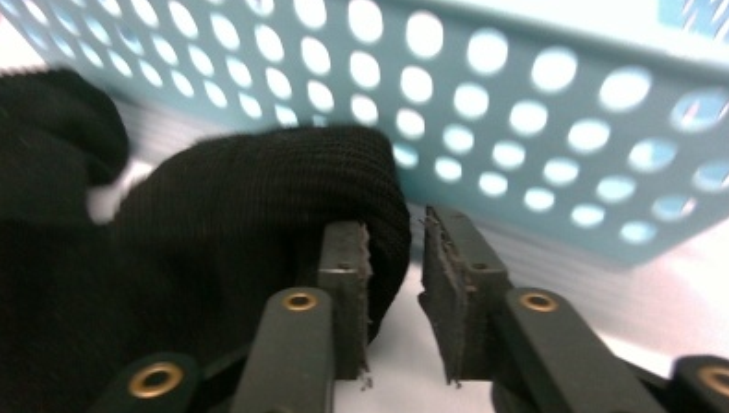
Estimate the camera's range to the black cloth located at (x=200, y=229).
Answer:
Around 10.8 cm.
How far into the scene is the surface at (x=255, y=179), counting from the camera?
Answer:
Around 10.5 cm.
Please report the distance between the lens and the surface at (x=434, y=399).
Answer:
Around 11.7 cm.
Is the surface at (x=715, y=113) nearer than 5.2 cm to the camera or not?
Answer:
No.
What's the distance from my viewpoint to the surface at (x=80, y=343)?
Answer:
Around 10.3 cm.
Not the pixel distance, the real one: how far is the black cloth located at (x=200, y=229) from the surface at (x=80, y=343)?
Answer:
Around 4.3 cm.
